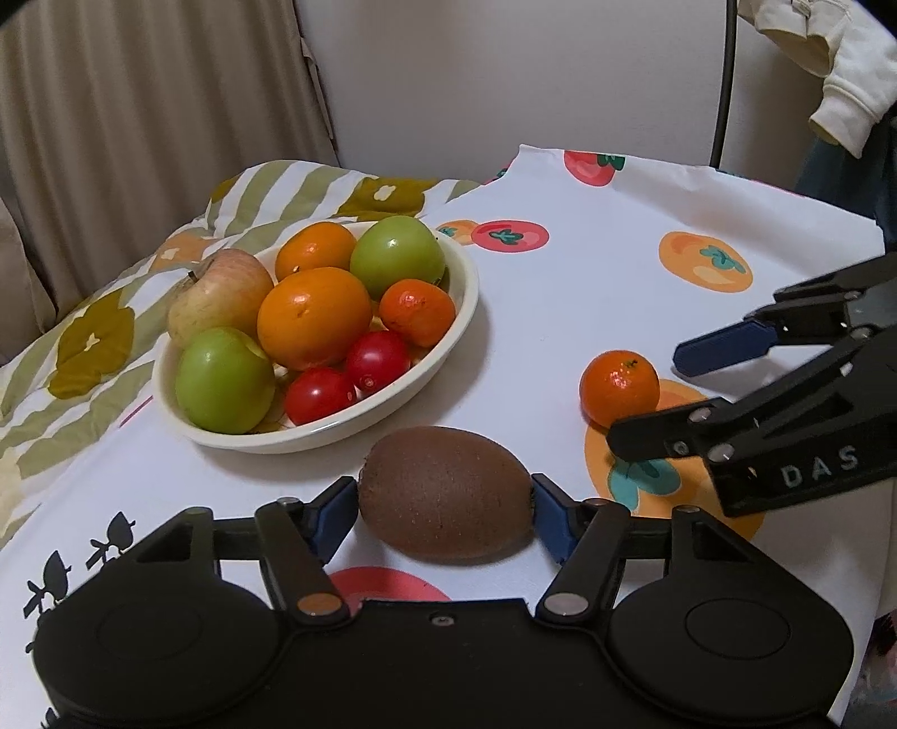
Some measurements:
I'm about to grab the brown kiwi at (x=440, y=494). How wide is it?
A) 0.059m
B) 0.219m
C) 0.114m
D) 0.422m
A) 0.059m
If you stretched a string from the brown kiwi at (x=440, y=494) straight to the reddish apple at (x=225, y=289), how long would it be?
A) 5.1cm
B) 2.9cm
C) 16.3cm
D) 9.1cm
C) 16.3cm
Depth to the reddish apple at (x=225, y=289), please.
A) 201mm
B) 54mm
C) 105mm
A) 201mm
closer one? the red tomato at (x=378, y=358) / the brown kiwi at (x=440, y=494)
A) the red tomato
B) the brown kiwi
B) the brown kiwi
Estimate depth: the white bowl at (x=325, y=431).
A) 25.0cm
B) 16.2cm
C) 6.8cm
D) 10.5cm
B) 16.2cm
